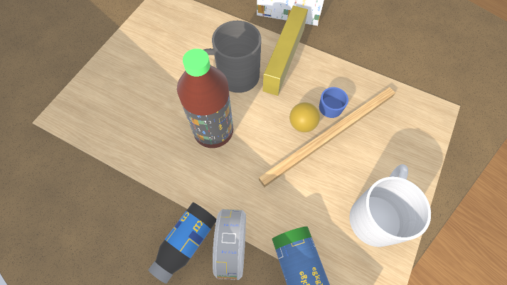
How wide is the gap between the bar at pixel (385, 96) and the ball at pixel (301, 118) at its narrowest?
13 millimeters.

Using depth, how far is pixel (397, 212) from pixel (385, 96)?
194 millimeters.

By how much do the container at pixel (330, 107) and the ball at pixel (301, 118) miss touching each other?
13 millimeters.

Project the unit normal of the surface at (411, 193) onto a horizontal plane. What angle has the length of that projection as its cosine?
1°.

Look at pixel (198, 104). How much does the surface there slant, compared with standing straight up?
29°.

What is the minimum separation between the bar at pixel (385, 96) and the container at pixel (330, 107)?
11 millimeters.

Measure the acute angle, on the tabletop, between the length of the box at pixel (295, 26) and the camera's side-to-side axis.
70°.

